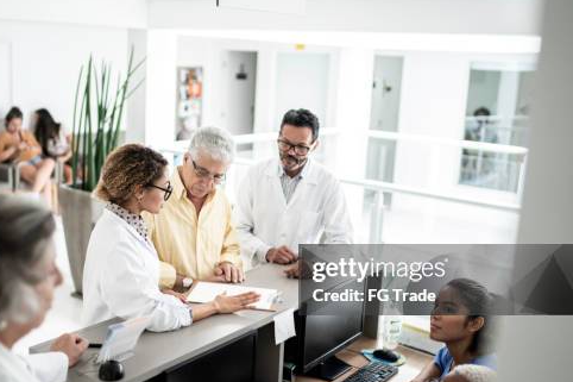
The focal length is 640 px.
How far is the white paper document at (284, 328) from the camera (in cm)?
221.5
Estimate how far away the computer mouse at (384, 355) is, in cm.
272.5
